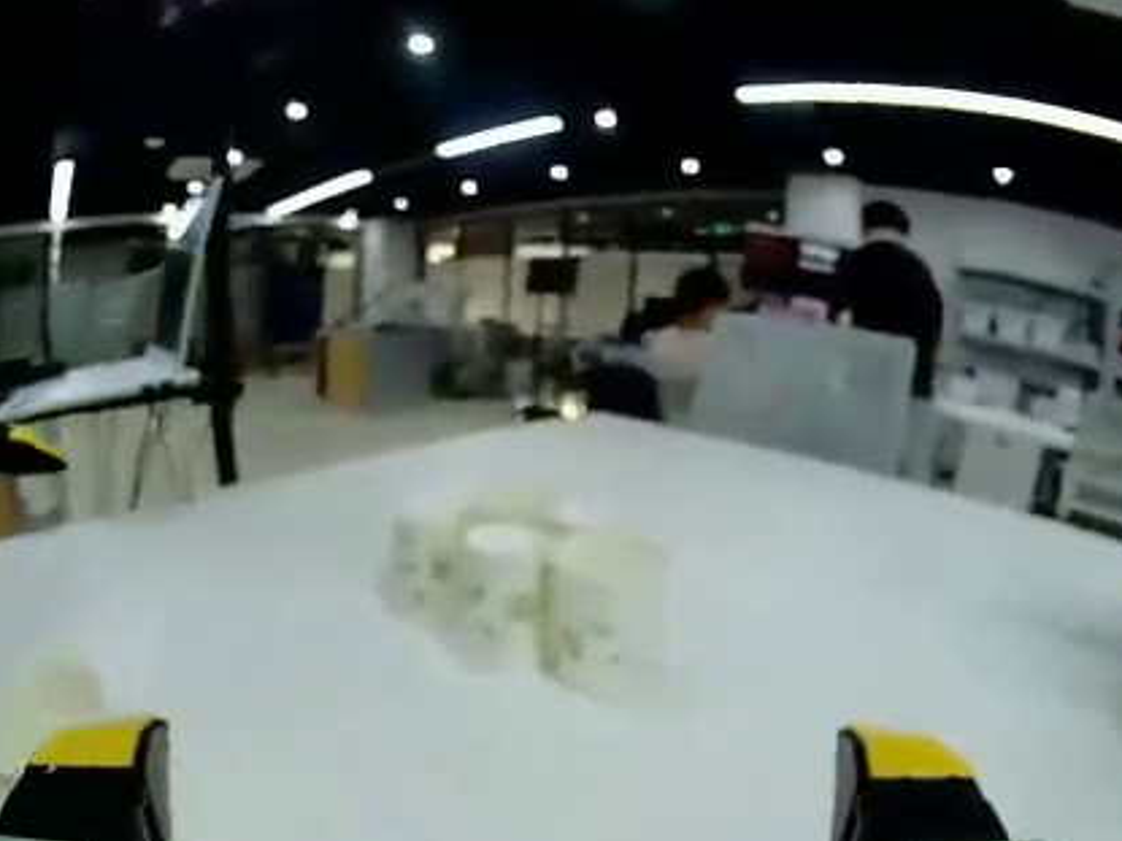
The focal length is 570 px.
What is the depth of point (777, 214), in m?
4.497
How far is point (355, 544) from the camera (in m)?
0.542
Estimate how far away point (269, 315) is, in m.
5.433
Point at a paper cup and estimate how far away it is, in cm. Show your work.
Pixel: (501, 563)
Opposite edges: (487, 668), (504, 525)
Size in pixels = √((504 - 487)² + (668 - 525)²) = 144 px
Real size ≈ 9.3 cm
Depth = focal length × real size / size in pixels = 570 × 9.3 / 144 = 36.8 cm
